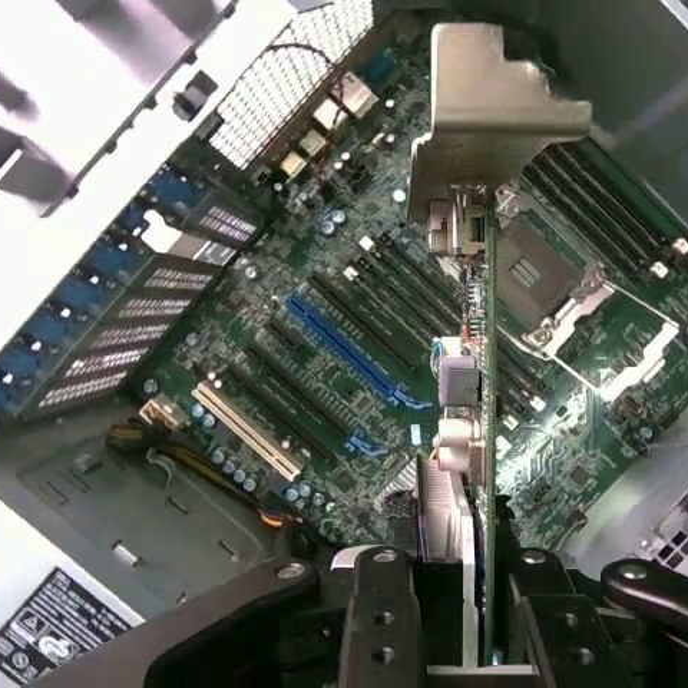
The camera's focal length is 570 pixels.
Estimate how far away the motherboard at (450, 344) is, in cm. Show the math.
Physical size: about 29.7 cm
Endpoints: (266, 189), (613, 481)
Size in the image = sqrt((613 - 266)^2 + (481 - 189)^2) = 454 px
Distance = focal length * physical size / size in the image = 570 * 29.7 / 454 = 37.3 cm
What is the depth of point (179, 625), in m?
0.084
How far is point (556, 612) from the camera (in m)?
0.086
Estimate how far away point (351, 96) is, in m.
0.328
